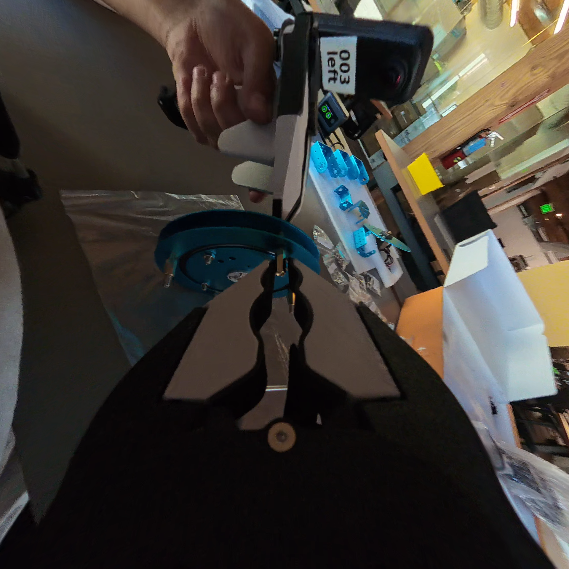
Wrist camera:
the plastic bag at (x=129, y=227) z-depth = 0.201 m.
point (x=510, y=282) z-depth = 0.698 m.
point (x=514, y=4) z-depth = 3.264 m.
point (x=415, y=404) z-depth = 0.061 m.
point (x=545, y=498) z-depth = 0.352 m.
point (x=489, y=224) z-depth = 1.918 m.
